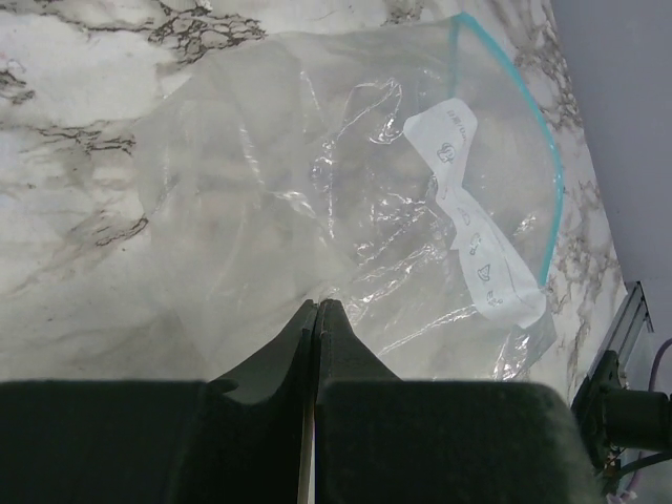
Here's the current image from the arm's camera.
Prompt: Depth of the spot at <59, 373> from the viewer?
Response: 5.4 in.

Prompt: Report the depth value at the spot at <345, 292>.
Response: 9.1 in.

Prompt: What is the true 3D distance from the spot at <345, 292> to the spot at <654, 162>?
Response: 23.6 in.

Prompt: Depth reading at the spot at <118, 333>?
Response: 5.9 in.

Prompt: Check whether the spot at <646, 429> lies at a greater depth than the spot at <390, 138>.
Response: Yep.

